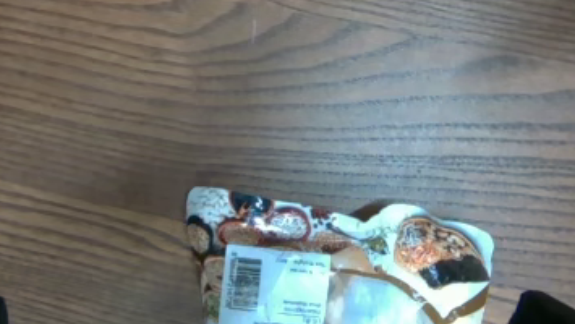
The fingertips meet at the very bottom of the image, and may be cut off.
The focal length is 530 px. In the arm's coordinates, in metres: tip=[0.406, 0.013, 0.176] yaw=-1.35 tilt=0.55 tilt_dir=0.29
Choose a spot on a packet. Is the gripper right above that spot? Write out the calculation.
Packet: pixel (342, 297)
Going straight down, the gripper lands at: (262, 231)
Offset right in the image ≈ 0.038 m
Offset up in the image ≈ -0.029 m
Image right, in the arm's axes = (cos(yaw), sin(yaw)) = (cos(-1.35), sin(-1.35)) = (0.219, -0.976)
Image up, in the arm's axes = (-sin(yaw), cos(yaw)) = (0.976, 0.219)
Move = offset right × image right + offset up × image up = 0.038 × (0.219, -0.976) + (-0.029) × (0.976, 0.219) = (-0.020, -0.043) m
Goal = tip + move = (0.406, 0.013) + (-0.020, -0.043) = (0.386, -0.030) m
Distance to move = √((-0.020)² + (-0.043)²) = 0.047 m
Lined up (within 0.02 m)? 0.047 ≥ 0.02, so no
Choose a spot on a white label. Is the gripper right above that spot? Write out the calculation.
White label: pixel (274, 281)
Going straight down, the gripper lands at: (262, 231)
Offset right in the image ≈ 0.005 m
Offset up in the image ≈ -0.022 m
Image right, in the arm's axes = (cos(yaw), sin(yaw)) = (cos(-1.35), sin(-1.35)) = (0.219, -0.976)
Image up, in the arm's axes = (-sin(yaw), cos(yaw)) = (0.976, 0.219)
Move = offset right × image right + offset up × image up = 0.005 × (0.219, -0.976) + (-0.022) × (0.976, 0.219) = (-0.020, -0.010) m
Goal = tip + move = (0.406, 0.013) + (-0.020, -0.010) = (0.386, 0.003) m
Distance to move = √((-0.020)² + (-0.010)²) = 0.022 m
Lined up (within 0.02 m)? 0.022 ≥ 0.02, so no
